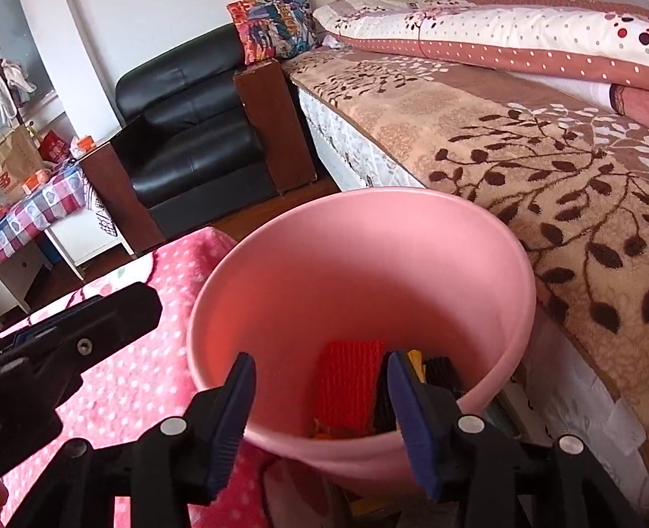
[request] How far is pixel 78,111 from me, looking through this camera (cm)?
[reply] 148.9
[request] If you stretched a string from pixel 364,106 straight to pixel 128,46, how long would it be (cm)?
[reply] 172.6
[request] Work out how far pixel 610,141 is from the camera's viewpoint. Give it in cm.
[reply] 26.1
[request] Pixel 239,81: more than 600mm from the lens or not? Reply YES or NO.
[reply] YES.
